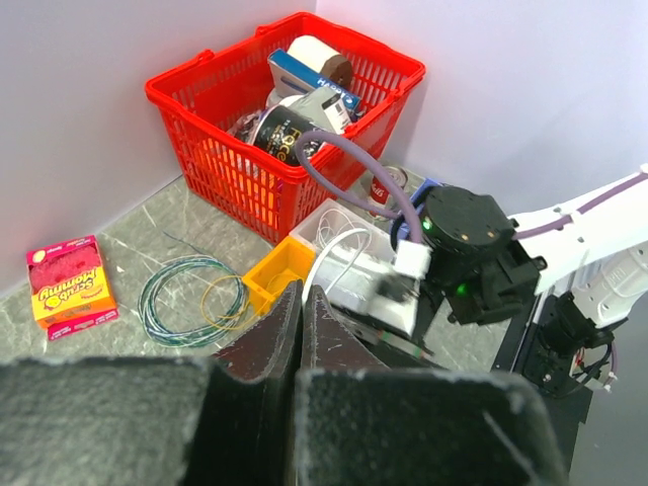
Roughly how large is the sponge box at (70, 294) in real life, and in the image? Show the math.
Real size: about 14.8 cm
Opposite edges: (55, 245), (81, 329)
Size in pixels = sqrt((81 - 55)^2 + (329 - 245)^2) = 88 px
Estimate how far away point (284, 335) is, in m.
0.09
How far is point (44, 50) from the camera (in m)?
0.49
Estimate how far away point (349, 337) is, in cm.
9.1
